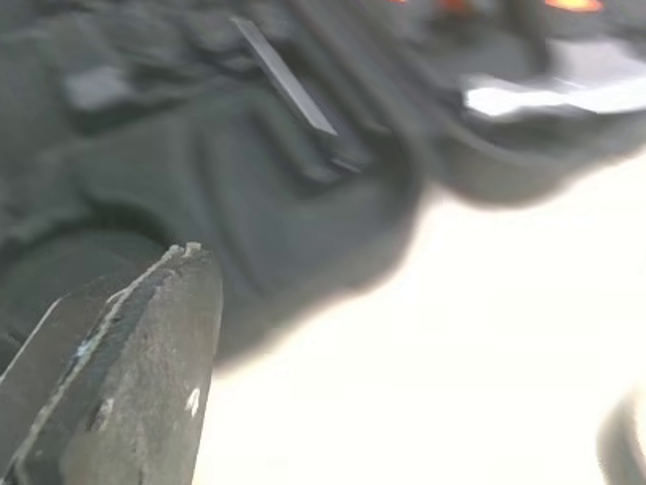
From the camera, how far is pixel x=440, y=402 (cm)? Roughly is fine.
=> 17cm
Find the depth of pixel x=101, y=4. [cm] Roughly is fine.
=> 27cm
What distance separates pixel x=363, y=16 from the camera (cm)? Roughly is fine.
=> 23cm
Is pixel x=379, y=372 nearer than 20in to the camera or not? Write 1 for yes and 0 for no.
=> 1
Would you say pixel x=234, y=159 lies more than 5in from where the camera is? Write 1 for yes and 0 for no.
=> 1
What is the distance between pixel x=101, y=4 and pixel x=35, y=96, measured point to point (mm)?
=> 57mm
